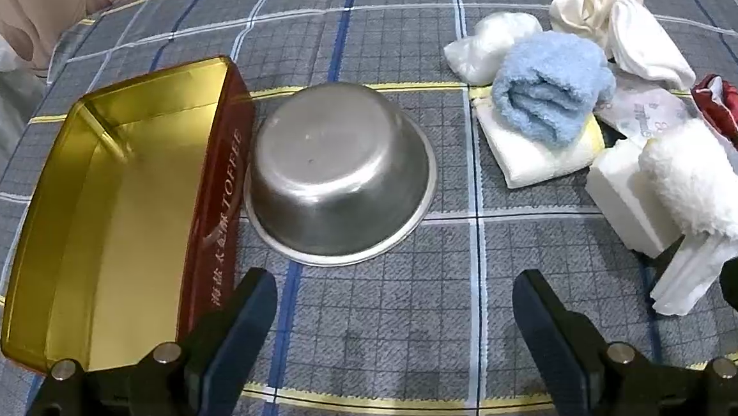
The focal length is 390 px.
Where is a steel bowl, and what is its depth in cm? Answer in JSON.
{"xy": [337, 171], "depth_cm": 20.5}
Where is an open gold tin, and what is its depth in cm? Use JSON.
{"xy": [113, 210], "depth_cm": 24.9}
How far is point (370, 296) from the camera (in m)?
0.20
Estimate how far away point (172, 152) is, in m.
0.27
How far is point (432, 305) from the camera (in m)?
0.20
